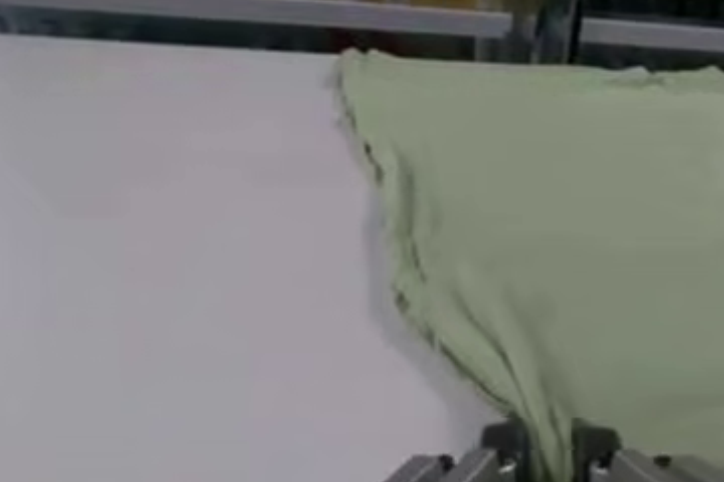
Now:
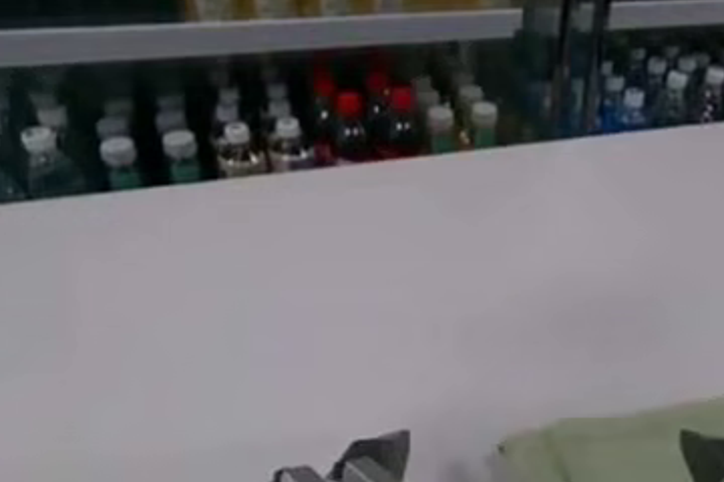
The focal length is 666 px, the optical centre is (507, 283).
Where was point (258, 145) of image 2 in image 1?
hidden
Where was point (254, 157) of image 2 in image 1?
hidden
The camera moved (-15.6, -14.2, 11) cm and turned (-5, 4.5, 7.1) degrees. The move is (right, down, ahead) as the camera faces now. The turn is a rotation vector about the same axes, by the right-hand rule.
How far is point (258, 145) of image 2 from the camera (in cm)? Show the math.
Match in image 1: hidden, so can't triangulate
Estimated depth ~ 92.8 cm
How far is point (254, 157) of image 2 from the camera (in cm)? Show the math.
Match in image 1: hidden, so can't triangulate
Estimated depth ~ 89.8 cm
